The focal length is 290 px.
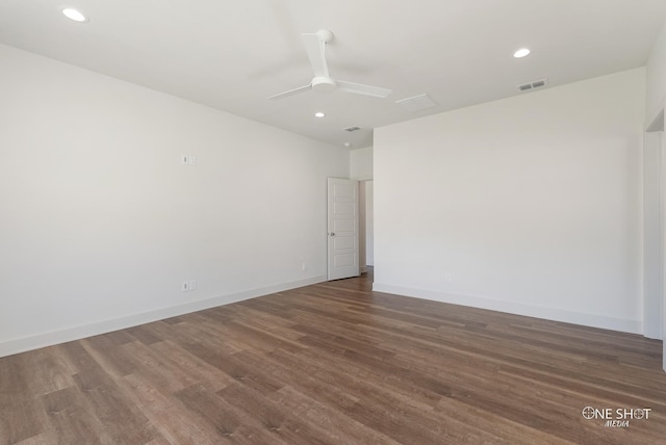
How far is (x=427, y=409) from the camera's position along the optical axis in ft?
6.60

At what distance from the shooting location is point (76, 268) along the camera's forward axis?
327 cm

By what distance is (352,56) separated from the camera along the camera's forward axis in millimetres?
3027

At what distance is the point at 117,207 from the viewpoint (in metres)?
3.55

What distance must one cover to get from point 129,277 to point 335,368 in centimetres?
286

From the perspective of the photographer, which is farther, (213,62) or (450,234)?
(450,234)

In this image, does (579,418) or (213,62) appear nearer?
(579,418)

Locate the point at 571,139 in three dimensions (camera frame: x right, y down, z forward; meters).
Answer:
(3.00, -1.04, 3.66)

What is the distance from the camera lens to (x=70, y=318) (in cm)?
323

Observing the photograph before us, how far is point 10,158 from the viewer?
2.88 meters

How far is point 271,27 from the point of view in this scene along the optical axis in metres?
2.59

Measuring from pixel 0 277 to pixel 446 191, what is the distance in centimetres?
546

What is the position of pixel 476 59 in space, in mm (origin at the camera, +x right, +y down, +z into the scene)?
(1524, -1734, 3105)

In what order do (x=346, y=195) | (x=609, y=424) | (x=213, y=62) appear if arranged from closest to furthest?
(x=609, y=424) < (x=213, y=62) < (x=346, y=195)

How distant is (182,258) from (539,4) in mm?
4781

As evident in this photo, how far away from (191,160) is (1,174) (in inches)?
74.6

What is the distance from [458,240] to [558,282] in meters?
1.33

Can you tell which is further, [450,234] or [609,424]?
[450,234]

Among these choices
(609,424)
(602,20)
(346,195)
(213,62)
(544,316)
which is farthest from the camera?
(346,195)

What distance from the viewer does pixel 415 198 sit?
4988 mm

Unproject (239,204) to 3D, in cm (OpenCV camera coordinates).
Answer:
(-156, -30, 488)

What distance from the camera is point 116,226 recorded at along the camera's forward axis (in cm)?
355

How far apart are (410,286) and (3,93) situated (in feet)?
18.3
